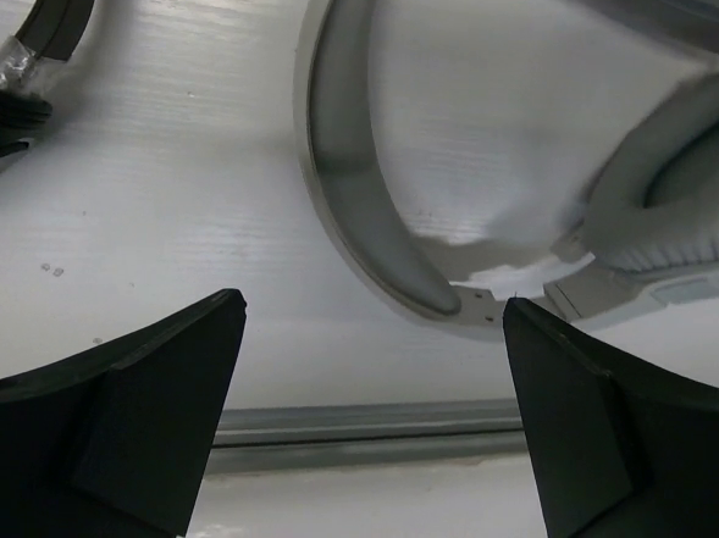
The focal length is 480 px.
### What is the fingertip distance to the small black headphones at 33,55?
Around 0.128 meters.

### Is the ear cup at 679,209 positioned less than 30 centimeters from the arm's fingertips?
Yes.

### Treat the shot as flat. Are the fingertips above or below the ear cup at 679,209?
Below.

